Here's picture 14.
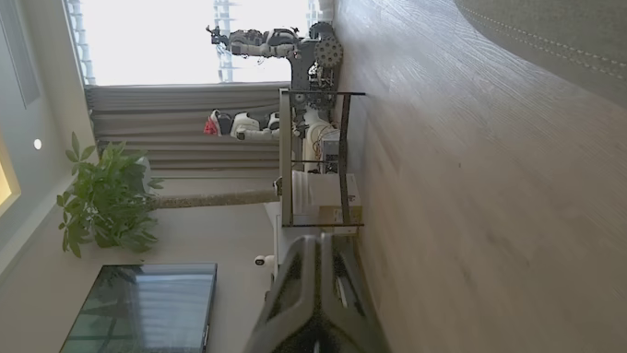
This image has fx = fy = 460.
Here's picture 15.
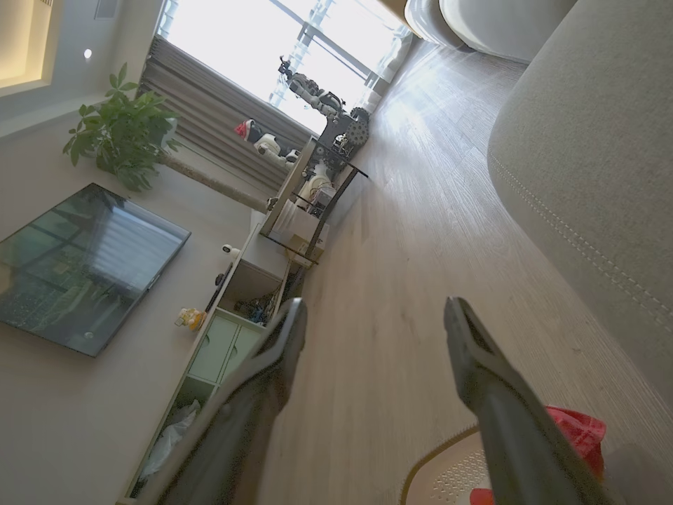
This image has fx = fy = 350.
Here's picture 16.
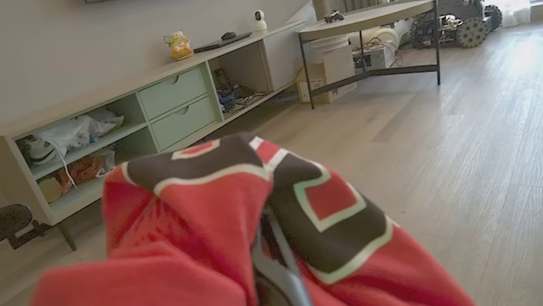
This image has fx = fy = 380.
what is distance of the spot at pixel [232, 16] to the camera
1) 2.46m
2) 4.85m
1)
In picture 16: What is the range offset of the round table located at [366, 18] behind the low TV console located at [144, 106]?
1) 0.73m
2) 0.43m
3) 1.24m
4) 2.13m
2)
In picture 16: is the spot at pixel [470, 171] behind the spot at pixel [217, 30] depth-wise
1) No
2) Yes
1)
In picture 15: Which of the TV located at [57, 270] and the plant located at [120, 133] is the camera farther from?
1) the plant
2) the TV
1)
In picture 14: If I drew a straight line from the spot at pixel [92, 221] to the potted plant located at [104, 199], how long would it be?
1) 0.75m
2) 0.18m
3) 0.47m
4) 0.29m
2)
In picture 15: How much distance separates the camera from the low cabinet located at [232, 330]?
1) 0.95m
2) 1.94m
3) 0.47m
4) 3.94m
2)
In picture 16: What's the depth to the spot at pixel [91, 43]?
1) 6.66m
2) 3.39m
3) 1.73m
3)
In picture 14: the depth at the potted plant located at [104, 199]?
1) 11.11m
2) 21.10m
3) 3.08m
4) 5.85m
3)
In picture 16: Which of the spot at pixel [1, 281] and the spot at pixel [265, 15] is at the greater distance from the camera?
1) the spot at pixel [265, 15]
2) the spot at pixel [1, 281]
1)
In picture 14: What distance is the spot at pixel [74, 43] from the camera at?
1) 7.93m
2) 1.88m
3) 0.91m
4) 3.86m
4)
